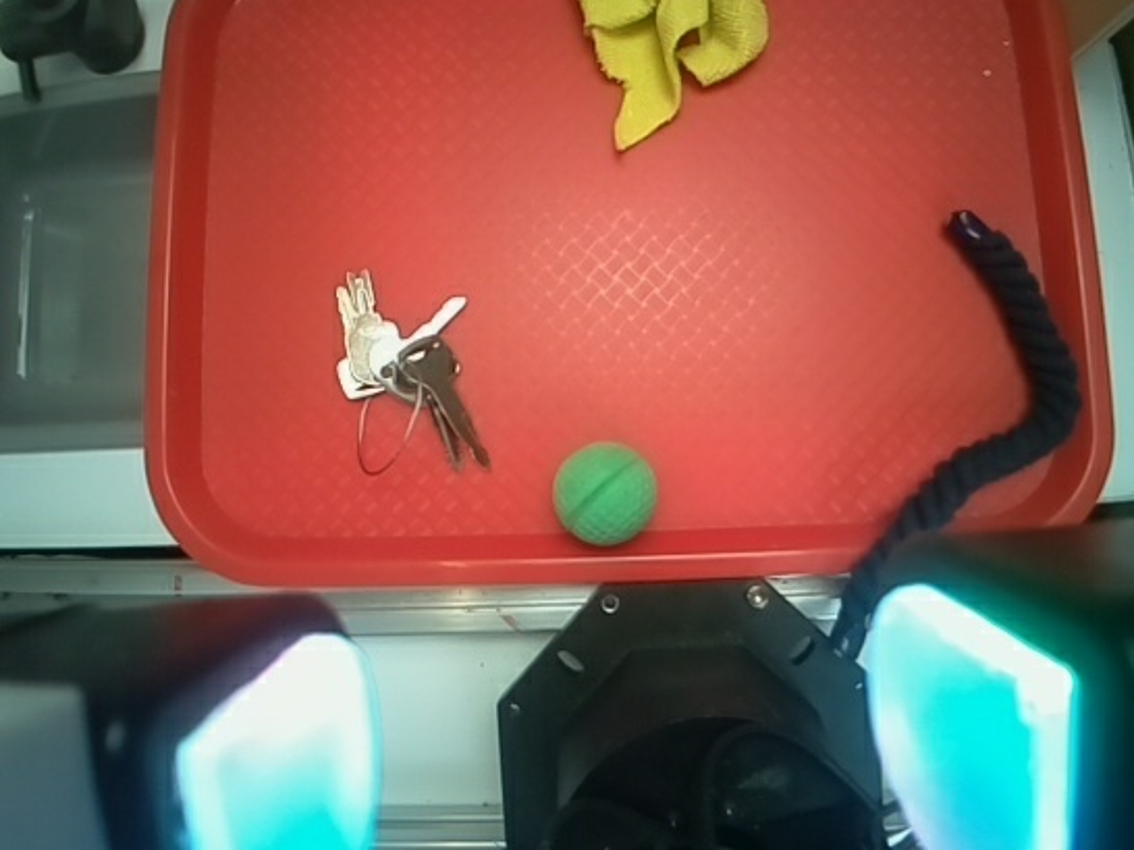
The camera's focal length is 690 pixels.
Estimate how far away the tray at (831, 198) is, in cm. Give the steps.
Real size ≈ 45.4 cm
Edge pixels: (152, 249), (1090, 228)
Size in pixels = √((1090 - 152)² + (249 - 228)²) = 938 px
Distance = focal length · real size / size in pixels = 690 · 45.4 / 938 = 33.4 cm
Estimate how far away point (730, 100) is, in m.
0.340
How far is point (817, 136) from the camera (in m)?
0.339
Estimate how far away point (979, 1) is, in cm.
34.6
